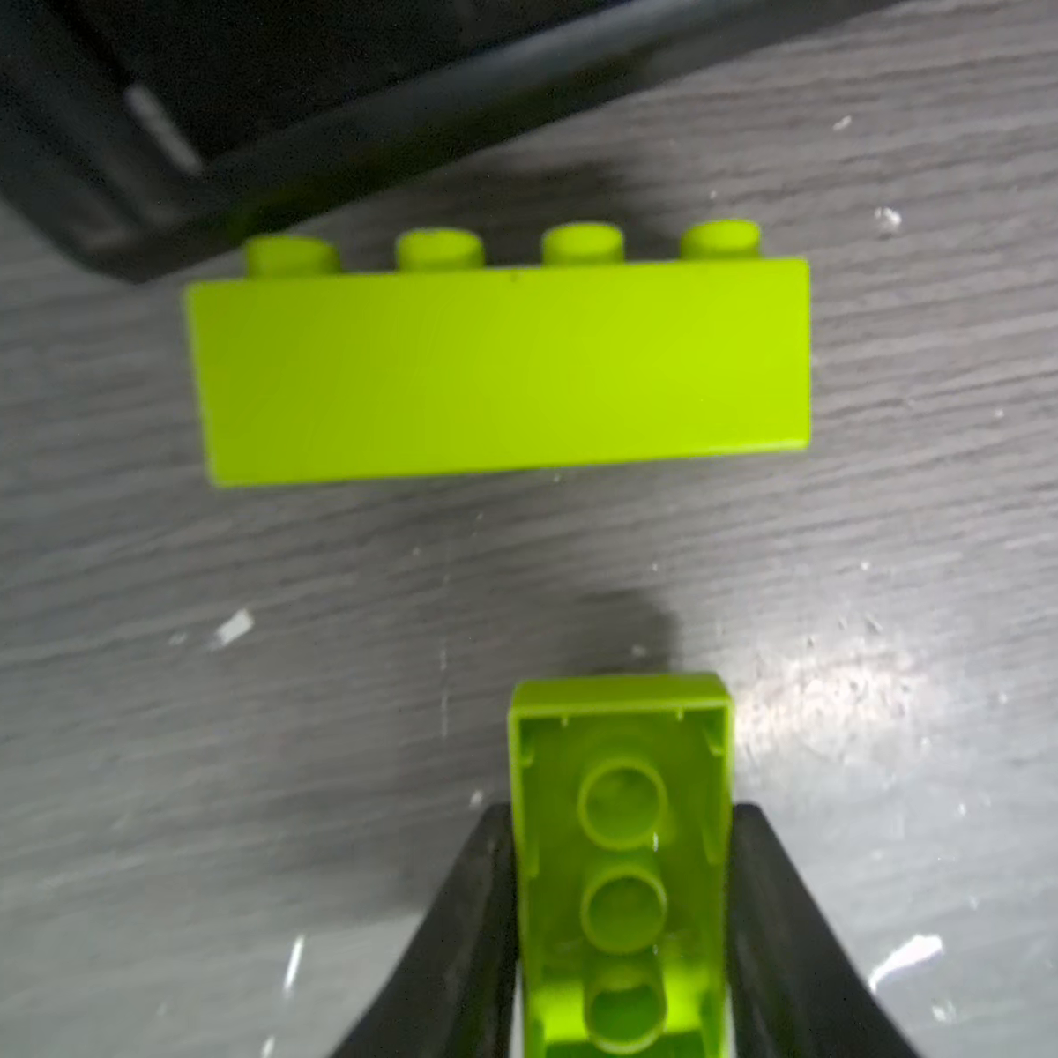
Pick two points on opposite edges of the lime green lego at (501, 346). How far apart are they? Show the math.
Real size ≈ 6.3 cm
Opposite edges: (194, 364), (808, 329)
Size in pixels = √((808 − 194)² + (364 − 329)²) = 615 px
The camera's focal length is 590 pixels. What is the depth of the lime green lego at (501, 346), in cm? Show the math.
Depth = focal length × real size / size in pixels = 590 × 6.3 / 615 = 6.0 cm
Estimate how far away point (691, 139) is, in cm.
8.9
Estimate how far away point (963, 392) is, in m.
0.099
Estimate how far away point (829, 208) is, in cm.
9.3
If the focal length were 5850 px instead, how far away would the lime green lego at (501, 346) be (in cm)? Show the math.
Depth = focal length × real size / size in pixels = 5850 × 6.3 / 615 = 59.9 cm
